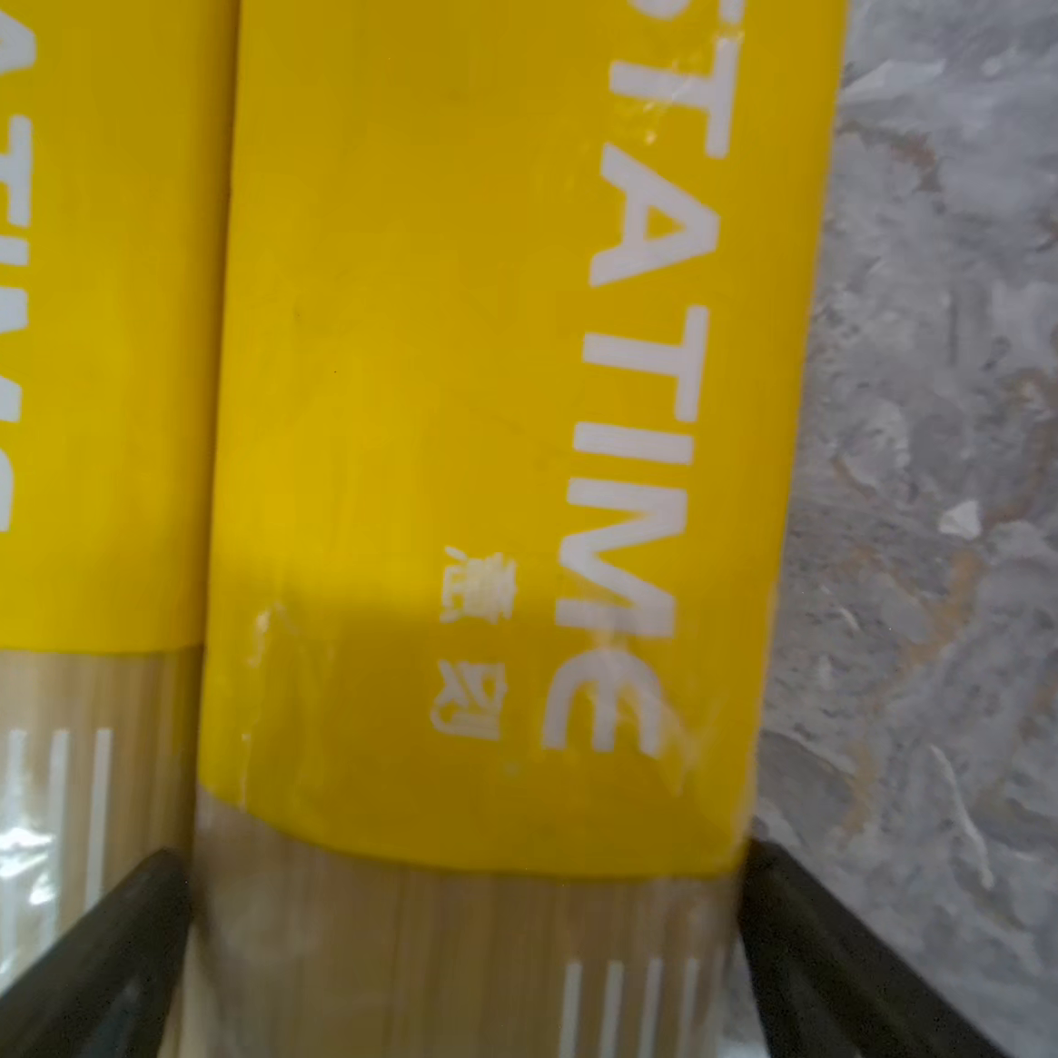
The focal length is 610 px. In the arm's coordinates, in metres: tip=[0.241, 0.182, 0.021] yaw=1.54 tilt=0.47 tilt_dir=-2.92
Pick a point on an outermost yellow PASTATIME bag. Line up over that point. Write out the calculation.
Outermost yellow PASTATIME bag: at (530, 183)
Spot straight below the gripper: (467, 885)
Offset right in the picture ≈ 0.010 m
Offset up in the picture ≈ 0.092 m
Picture right, in the arm's axes = (cos(yaw), sin(yaw)) = (cos(1.54), sin(1.54)) = (0.031, 1.000)
Picture up, in the arm's axes = (-sin(yaw), cos(yaw)) = (-1.000, 0.031)
Move = offset right * picture right + offset up * picture up = 0.010 * (0.031, 1.000) + 0.092 * (-1.000, 0.031) = (-0.092, 0.013) m
Target = tip + move = (0.241, 0.182) + (-0.092, 0.013) = (0.149, 0.195) m
Length of the move = sqrt((-0.092)^2 + 0.013^2) = 0.093 m
Lined up to begin with (within 0.02 m)? 0.093 >= 0.02, so no
